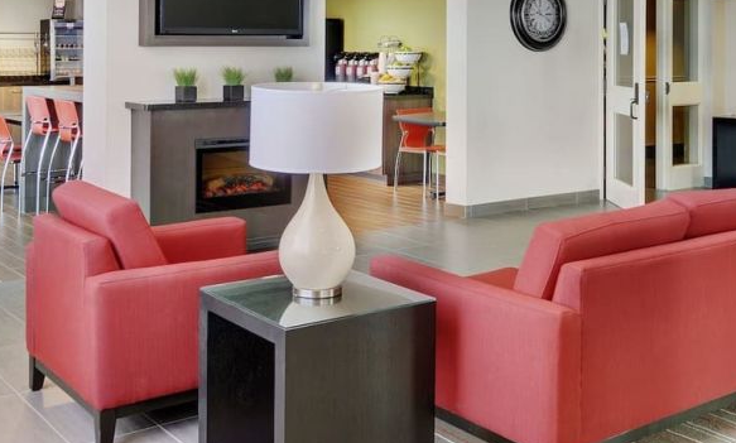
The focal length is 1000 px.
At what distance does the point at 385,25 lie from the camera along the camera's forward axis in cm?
1133

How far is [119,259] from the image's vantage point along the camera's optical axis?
3.51 meters

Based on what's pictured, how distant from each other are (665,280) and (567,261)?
0.36 metres

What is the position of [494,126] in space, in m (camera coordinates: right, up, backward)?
(1.08, 0.81, -8.49)

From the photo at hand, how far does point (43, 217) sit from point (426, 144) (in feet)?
20.4

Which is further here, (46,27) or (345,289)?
(46,27)

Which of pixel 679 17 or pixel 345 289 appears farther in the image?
pixel 679 17

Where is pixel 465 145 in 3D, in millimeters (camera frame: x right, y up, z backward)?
(815, 635, -8355)

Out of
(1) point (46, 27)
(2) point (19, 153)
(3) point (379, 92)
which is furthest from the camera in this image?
(1) point (46, 27)

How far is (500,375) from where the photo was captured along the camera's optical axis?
10.2ft

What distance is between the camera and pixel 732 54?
9.92 meters

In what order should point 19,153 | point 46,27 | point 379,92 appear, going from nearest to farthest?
point 379,92 → point 19,153 → point 46,27

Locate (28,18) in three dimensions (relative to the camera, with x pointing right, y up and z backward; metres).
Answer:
(-4.60, 2.75, -13.57)

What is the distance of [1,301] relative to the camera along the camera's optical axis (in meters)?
5.47

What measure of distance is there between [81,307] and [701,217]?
7.10 feet

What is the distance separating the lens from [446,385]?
131 inches

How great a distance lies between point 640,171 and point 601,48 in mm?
1365

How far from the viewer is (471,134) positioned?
8.37 meters

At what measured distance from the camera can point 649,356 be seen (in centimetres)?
321

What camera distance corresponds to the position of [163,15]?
6.63 metres

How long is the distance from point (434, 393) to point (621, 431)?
60cm

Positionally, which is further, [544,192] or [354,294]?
[544,192]

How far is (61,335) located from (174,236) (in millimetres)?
623
